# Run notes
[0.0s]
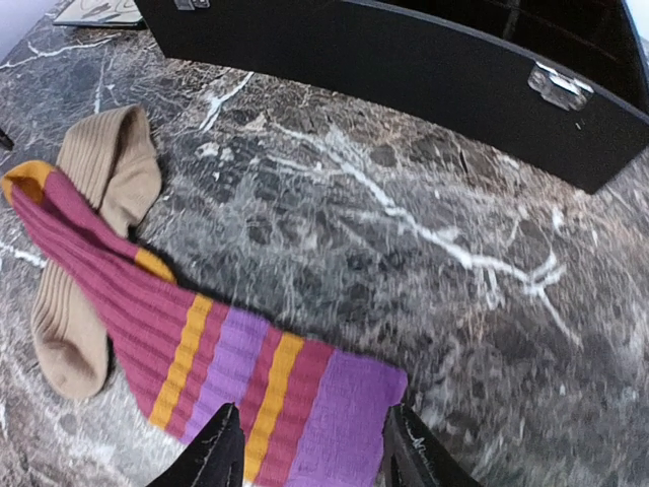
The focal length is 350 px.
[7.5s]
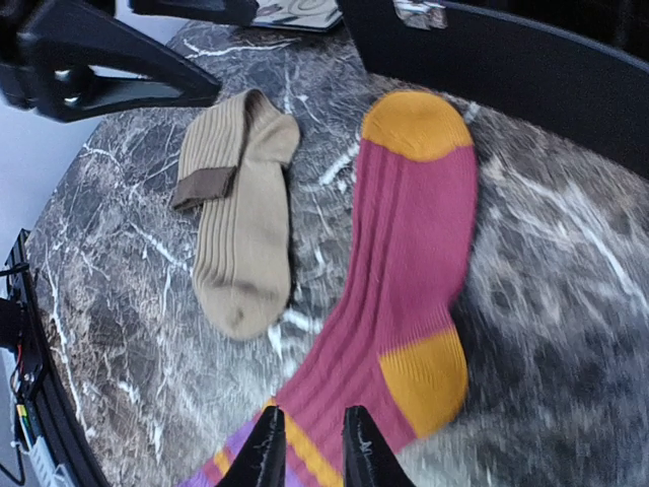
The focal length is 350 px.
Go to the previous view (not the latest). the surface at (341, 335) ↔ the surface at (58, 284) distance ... 184mm
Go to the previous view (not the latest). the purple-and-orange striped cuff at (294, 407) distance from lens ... 151mm
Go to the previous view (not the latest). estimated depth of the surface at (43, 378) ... 171mm
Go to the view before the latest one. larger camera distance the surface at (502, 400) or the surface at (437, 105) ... the surface at (437, 105)
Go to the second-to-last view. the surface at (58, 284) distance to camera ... 185mm
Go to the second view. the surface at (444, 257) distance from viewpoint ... 172mm
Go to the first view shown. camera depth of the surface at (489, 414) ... 146mm
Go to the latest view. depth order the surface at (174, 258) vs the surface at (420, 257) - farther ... the surface at (174, 258)
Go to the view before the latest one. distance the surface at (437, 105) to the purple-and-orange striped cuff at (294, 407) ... 183mm
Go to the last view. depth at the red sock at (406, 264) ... 179mm
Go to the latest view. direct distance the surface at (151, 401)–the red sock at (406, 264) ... 204mm
